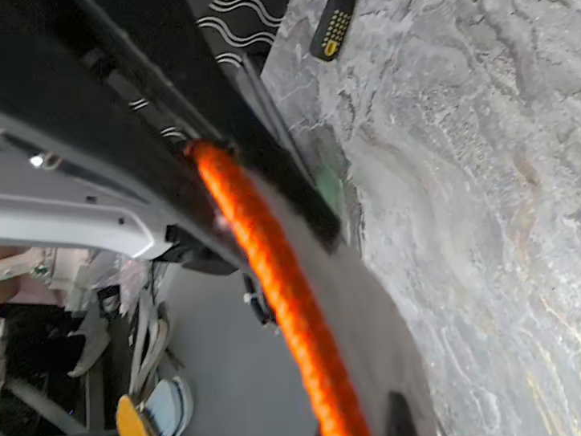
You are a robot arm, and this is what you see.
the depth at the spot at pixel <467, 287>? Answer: ~36.3 cm
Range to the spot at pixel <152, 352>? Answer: ~84.4 cm
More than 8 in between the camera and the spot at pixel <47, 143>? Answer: no
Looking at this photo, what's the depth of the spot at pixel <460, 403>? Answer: ~36.5 cm
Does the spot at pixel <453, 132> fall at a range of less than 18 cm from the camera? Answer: no
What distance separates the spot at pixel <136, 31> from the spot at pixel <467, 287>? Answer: ~31.4 cm
